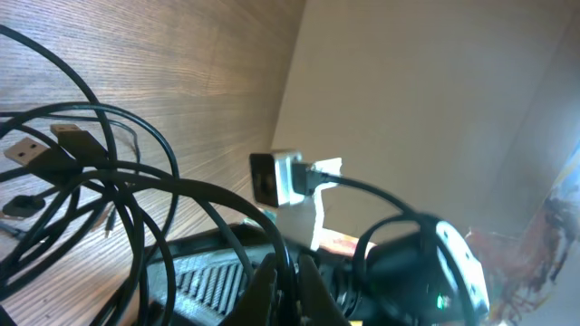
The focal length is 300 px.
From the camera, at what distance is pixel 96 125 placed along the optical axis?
0.884ft

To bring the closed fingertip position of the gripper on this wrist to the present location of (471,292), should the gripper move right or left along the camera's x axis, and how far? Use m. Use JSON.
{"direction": "right", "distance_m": 0.119}

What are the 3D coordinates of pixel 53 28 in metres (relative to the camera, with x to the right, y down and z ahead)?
(-0.168, -0.096, 0.207)

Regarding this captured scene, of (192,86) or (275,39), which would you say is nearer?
(192,86)

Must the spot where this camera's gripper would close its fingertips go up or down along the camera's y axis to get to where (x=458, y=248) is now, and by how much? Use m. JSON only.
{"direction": "down", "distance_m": 0.025}

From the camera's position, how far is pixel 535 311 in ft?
7.592

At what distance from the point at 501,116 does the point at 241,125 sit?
685mm

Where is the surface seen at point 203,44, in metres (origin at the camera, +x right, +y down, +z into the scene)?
(-0.117, -0.160, 0.394)

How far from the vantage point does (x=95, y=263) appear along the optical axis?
32.3 cm

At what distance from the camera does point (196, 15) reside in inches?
14.14

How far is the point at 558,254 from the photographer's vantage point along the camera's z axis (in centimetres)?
217.3

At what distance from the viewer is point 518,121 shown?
2.528 ft

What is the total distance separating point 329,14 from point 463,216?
2.280 ft

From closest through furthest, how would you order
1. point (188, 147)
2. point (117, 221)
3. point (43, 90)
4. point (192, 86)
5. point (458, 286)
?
point (458, 286)
point (43, 90)
point (117, 221)
point (192, 86)
point (188, 147)

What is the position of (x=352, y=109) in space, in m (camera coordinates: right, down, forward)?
(0.176, -0.157, 0.844)

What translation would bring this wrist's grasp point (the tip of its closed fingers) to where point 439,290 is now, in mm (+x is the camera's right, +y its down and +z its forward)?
(99, 49, 96)

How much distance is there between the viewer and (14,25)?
0.608 feet

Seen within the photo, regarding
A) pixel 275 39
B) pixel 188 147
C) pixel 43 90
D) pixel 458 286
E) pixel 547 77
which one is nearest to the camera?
pixel 458 286

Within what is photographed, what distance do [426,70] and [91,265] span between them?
828 millimetres

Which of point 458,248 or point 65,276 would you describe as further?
point 65,276

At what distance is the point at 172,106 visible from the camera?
1.217ft

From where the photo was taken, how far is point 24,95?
0.202 metres

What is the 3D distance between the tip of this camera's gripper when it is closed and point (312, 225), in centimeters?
11.0

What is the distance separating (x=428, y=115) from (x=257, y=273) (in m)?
0.845

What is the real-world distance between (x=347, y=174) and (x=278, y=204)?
2.339 feet

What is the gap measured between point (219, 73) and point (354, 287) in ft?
1.220

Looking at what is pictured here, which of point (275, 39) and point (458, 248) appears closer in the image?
point (458, 248)
